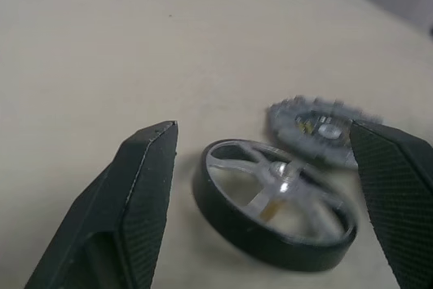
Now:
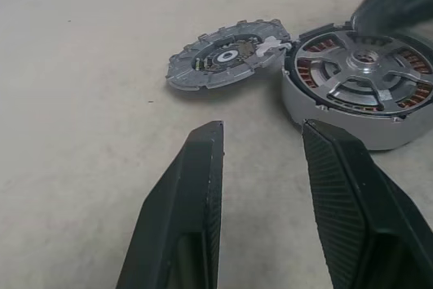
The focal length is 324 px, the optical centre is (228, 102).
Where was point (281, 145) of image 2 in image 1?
hidden
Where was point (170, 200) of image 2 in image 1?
on the gripper
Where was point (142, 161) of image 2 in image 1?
hidden
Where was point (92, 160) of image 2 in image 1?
hidden
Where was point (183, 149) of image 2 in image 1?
on the gripper
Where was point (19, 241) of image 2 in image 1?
hidden
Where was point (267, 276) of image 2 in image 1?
out of view
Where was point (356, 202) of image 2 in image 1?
on the gripper
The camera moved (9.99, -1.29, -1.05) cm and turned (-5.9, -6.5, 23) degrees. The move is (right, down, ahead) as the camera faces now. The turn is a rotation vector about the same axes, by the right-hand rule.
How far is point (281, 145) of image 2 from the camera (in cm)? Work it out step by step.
In image 1: hidden, so can't triangulate
Estimated depth ≈ 18.1 cm
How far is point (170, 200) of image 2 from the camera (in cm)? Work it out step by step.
In image 1: it moves with the camera, so can't triangulate
Estimated depth ≈ 6.6 cm
